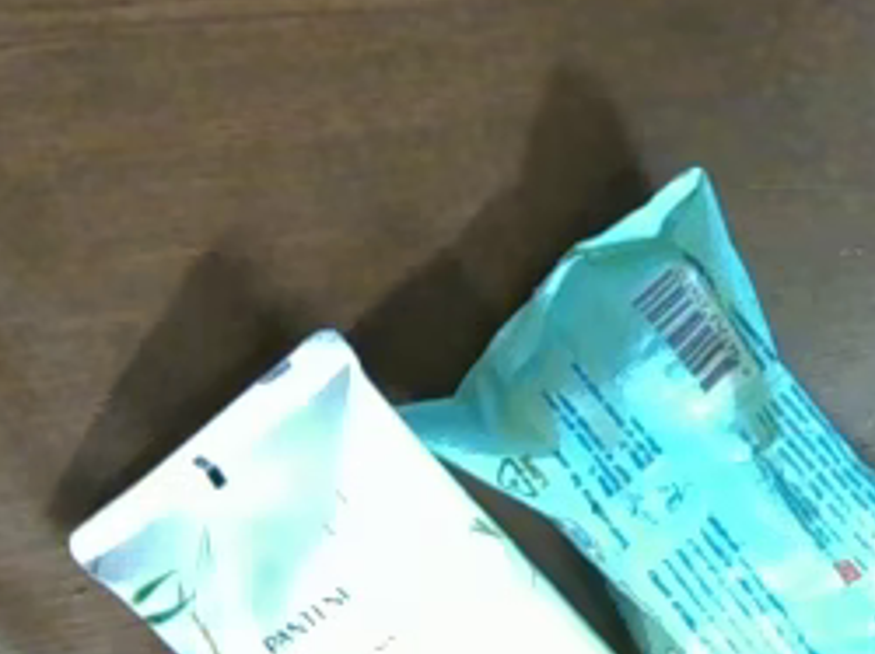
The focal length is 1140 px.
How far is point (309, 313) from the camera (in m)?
0.24
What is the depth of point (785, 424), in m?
0.22
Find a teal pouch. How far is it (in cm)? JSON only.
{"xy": [628, 414], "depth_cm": 21.5}
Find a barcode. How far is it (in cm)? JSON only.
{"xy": [677, 306], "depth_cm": 22.0}
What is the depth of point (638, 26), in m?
0.24
